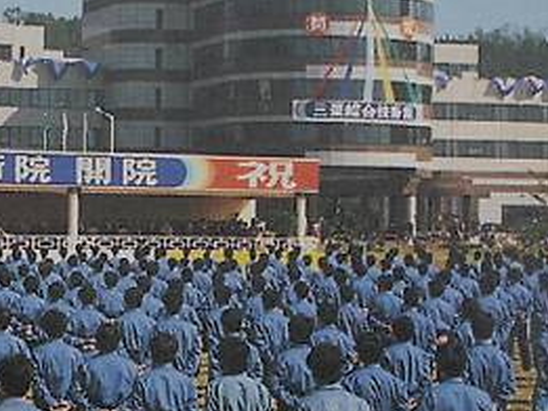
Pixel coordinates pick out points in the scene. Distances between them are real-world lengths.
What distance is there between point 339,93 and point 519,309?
169ft

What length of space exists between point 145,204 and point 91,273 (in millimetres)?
33673

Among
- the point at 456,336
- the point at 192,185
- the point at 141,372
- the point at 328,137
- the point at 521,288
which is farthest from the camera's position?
the point at 328,137

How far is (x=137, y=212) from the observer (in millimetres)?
57031

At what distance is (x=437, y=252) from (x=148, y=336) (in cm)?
3864

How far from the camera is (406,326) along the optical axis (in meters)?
12.2

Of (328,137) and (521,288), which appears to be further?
(328,137)

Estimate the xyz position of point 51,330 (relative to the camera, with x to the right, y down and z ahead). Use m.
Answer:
(-1.90, 1.07, 12.56)

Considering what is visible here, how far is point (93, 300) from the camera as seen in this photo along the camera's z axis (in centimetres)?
1702

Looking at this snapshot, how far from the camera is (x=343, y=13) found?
240ft

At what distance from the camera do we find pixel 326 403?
9011 mm

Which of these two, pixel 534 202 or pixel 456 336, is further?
pixel 534 202

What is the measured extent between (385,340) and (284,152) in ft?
195

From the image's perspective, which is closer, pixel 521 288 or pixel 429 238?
pixel 521 288

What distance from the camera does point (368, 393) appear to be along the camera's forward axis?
10869 millimetres

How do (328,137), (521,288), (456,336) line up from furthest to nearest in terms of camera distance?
(328,137), (521,288), (456,336)

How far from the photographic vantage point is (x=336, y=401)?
9023 mm

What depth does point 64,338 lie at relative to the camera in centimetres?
1398

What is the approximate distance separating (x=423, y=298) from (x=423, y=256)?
6.82 meters

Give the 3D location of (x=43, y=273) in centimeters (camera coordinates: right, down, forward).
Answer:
(-356, 105, 2268)

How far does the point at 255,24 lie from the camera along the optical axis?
7494 centimetres

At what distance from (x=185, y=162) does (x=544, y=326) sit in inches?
1386

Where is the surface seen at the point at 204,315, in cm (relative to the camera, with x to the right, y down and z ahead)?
(-102, 162, 2165)
